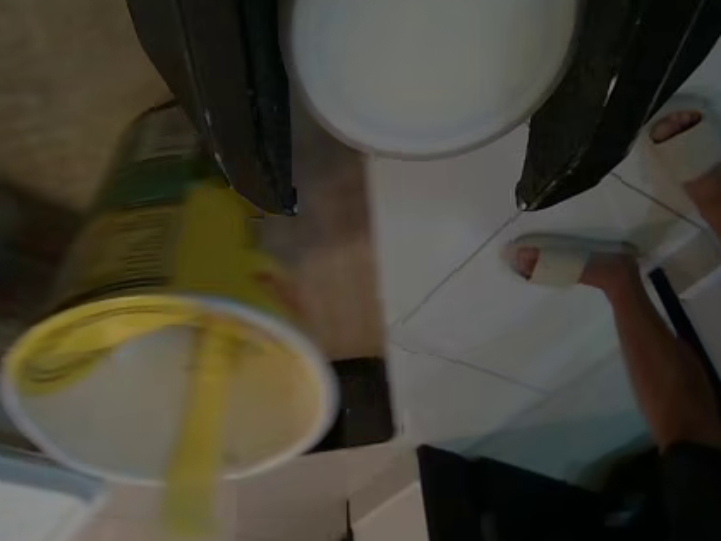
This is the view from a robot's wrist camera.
range to the white cap seen at (431, 4) (m) = 0.07
the surface at (486, 54) camera depth (m) = 0.08
camera depth of the surface at (229, 138) (m) = 0.08
